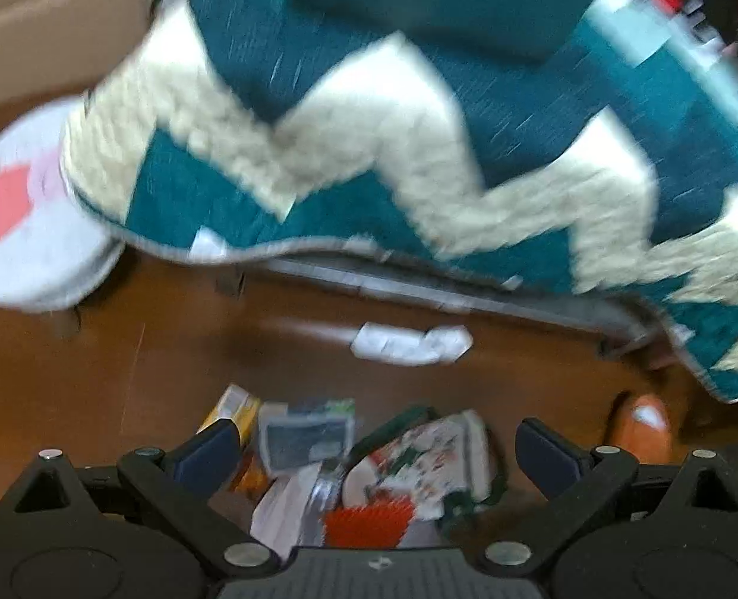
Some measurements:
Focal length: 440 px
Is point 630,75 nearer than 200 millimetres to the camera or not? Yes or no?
No
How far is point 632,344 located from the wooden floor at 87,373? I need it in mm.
Straight line: 748 millimetres.
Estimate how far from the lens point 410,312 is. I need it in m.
Point 410,312 sits about 0.600 metres away.
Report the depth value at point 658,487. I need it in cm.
Maybe 7.2 centimetres.
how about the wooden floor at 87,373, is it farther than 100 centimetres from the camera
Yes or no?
No
